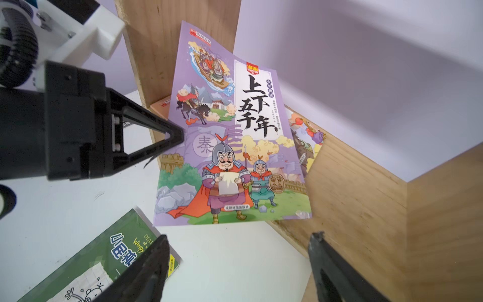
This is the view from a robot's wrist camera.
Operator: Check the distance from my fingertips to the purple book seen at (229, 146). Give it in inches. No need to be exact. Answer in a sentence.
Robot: The distance from the fingertips to the purple book seen at (229, 146) is 5 in.
